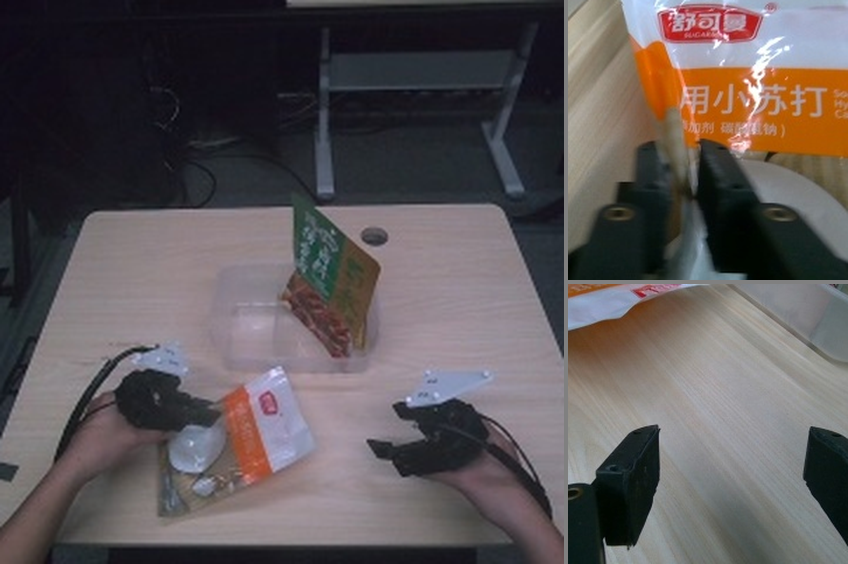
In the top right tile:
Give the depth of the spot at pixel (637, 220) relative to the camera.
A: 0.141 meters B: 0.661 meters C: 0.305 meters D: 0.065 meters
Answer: D
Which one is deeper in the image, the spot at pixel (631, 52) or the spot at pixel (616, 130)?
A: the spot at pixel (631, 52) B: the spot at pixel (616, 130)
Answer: A
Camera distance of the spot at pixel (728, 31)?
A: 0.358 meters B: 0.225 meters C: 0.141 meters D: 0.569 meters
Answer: C
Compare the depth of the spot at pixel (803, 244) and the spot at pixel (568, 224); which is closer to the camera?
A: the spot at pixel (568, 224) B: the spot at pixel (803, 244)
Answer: B
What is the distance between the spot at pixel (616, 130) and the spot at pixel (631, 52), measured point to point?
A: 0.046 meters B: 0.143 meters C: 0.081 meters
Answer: A
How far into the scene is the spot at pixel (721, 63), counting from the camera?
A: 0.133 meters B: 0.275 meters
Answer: A
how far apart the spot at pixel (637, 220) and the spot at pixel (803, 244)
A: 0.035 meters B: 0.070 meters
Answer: A
